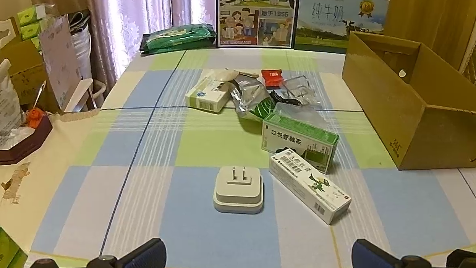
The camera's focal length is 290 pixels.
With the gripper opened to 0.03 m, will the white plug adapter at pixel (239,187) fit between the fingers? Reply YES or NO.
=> NO.
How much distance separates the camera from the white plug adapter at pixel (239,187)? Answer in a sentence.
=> From where the picture was taken, the white plug adapter at pixel (239,187) is about 0.361 m away.
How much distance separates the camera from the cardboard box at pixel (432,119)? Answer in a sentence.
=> From the lens, the cardboard box at pixel (432,119) is about 0.369 m away.
